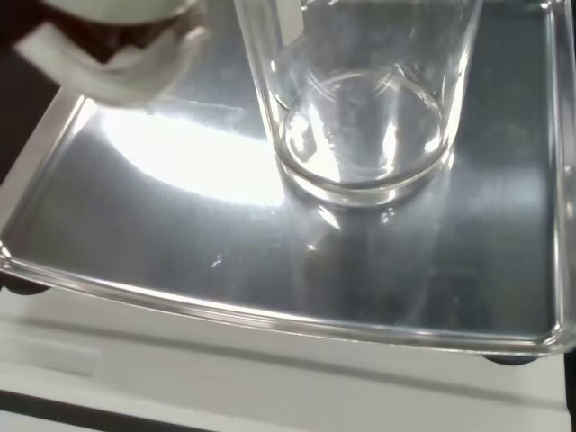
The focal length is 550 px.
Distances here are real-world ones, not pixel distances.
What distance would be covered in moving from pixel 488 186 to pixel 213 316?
3.77 inches

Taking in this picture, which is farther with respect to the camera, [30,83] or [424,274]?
[30,83]

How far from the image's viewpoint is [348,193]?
0.18 meters

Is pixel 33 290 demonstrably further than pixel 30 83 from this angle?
No

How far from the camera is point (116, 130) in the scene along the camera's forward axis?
211 millimetres

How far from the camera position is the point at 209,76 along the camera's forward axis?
224 millimetres

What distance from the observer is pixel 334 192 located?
0.18 meters

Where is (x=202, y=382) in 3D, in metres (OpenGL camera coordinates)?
(-0.027, -0.050, -0.167)

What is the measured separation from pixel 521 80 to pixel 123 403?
173mm

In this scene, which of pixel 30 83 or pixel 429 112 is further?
pixel 30 83

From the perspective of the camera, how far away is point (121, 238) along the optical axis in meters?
0.18

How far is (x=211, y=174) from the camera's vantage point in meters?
0.20

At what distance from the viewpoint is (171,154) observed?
20.3 cm

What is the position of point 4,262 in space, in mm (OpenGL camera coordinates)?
(-91, -15, -178)

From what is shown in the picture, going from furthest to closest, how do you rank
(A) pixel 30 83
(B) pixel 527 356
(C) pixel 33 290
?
1. (A) pixel 30 83
2. (C) pixel 33 290
3. (B) pixel 527 356

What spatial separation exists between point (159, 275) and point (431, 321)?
3.29 inches

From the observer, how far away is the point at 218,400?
16.3 centimetres

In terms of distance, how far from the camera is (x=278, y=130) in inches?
7.88

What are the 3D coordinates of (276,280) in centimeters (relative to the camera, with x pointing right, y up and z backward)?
(-0.4, -2.0, -16.8)

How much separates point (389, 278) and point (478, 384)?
3.8 cm

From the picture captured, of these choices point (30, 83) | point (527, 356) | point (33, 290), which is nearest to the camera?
point (527, 356)

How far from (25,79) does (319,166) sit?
0.479ft

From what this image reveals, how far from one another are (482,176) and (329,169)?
0.163 ft
